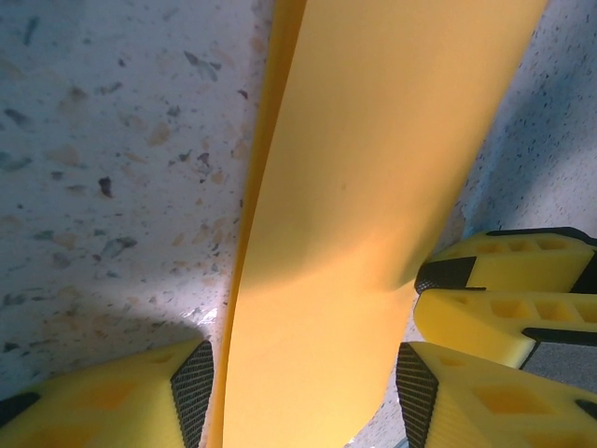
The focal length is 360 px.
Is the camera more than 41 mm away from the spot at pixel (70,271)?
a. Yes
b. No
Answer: a
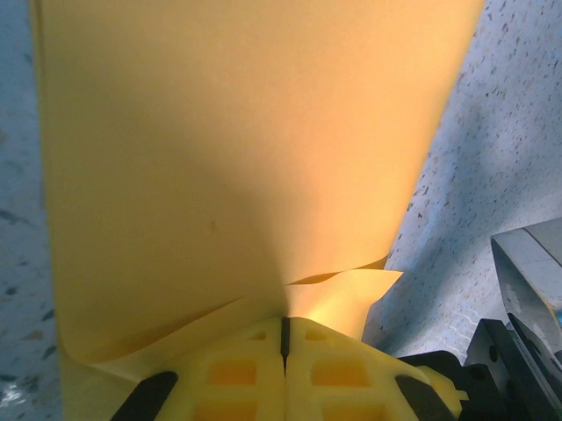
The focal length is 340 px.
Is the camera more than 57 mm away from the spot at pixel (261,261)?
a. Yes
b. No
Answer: a
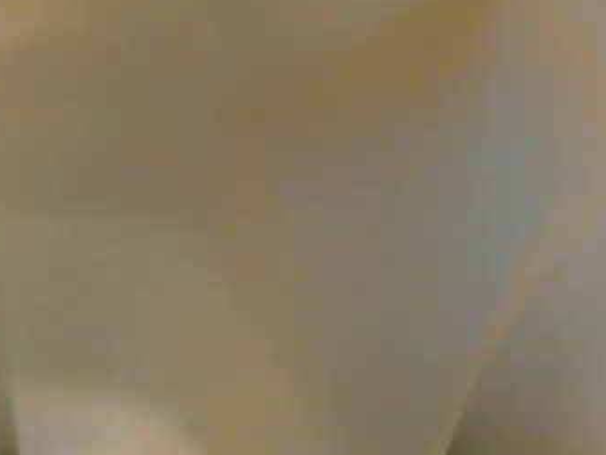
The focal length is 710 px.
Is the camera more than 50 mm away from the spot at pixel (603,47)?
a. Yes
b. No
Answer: a
